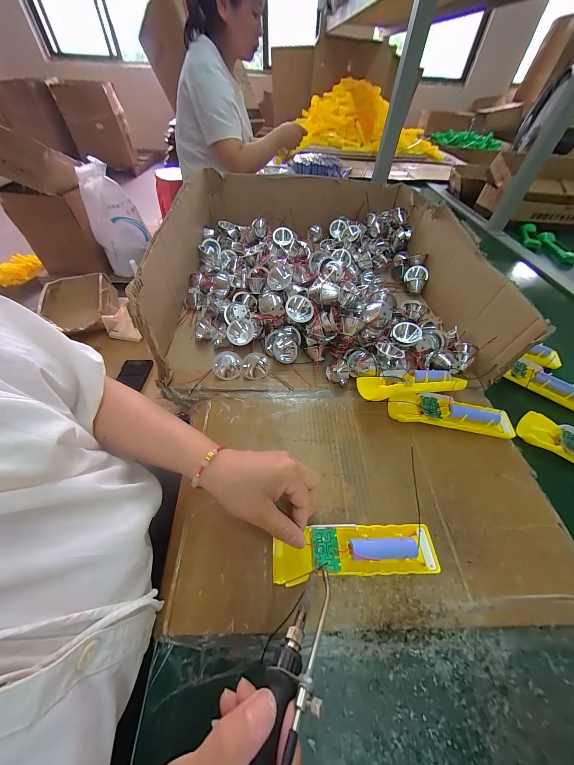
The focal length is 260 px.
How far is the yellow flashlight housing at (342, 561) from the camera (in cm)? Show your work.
Edges: (272, 560), (433, 544)
Real span ≈ 16.0 cm
Apparent span = √((433 - 272)² + (560 - 544)²) = 162 px
Distance from the camera = focal length × real span / apparent span = 260 × 16.0 / 162 = 25.7 cm
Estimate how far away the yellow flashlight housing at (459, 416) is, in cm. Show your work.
Edges: (387, 403), (511, 424)
Real span ≈ 17.8 cm
Apparent span = √((511 - 387)² + (424 - 403)²) = 126 px
Distance from the camera = focal length × real span / apparent span = 260 × 17.8 / 126 = 36.7 cm
